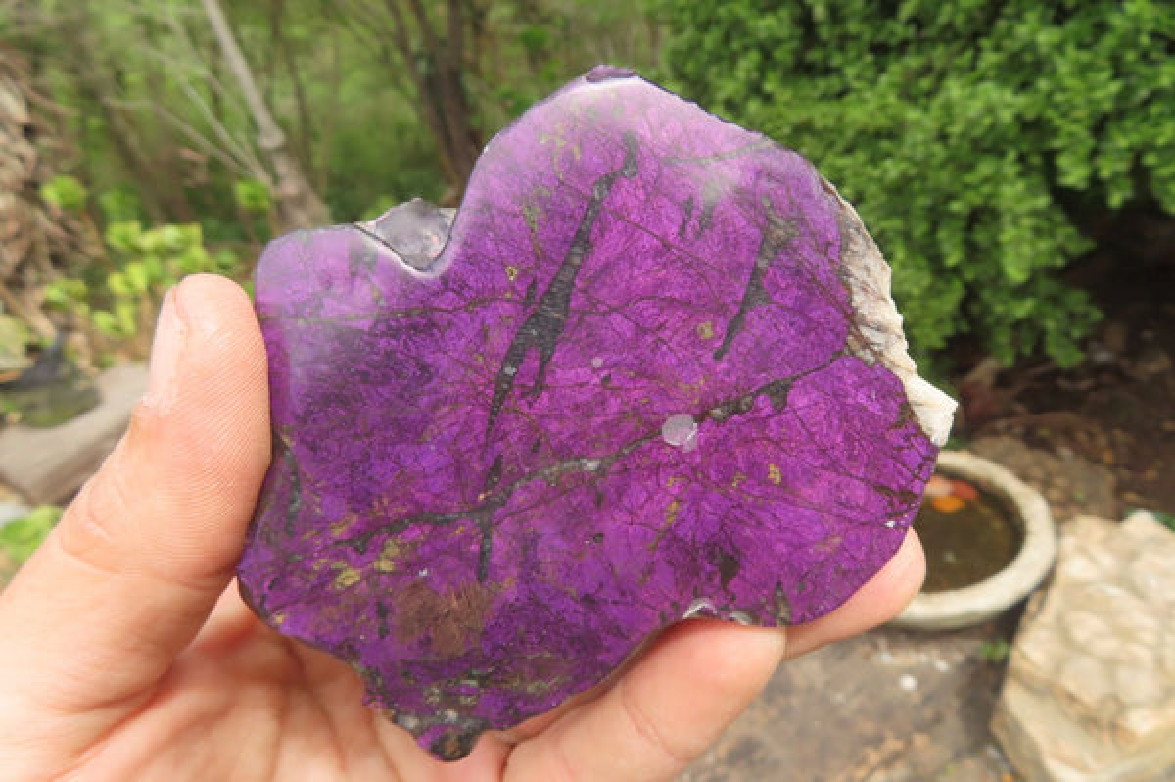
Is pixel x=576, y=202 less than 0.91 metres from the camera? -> Yes.
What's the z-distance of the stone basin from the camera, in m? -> Approximately 1.000 metres.
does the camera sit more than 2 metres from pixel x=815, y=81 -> No.
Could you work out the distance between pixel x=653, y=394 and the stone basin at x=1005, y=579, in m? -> Approximately 0.698 metres.
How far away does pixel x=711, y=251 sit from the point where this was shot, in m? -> Approximately 0.483 metres.
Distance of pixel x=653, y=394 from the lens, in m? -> Approximately 0.490 metres.
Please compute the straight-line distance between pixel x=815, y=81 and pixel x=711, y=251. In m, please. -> Approximately 0.663 metres.
